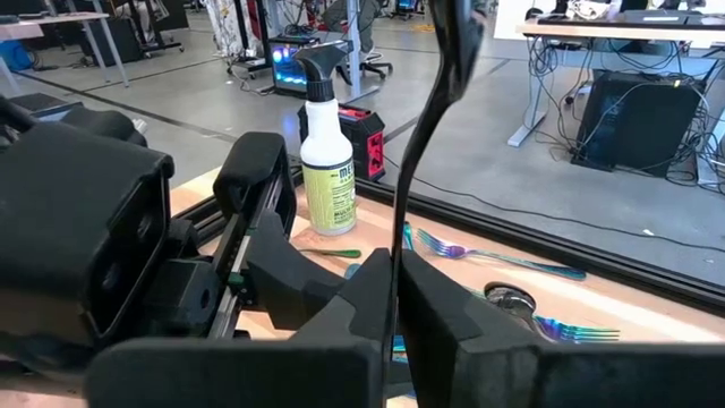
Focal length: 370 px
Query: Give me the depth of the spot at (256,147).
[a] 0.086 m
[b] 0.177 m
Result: b
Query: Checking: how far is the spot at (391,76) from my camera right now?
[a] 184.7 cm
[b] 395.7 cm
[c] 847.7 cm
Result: b
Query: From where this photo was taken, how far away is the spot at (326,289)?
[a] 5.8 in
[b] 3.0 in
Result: a
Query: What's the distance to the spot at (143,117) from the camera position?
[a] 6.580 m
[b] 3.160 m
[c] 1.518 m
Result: b
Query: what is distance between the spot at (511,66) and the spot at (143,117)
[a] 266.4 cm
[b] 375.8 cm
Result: b
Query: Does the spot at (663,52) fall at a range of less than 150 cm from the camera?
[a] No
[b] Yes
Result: a
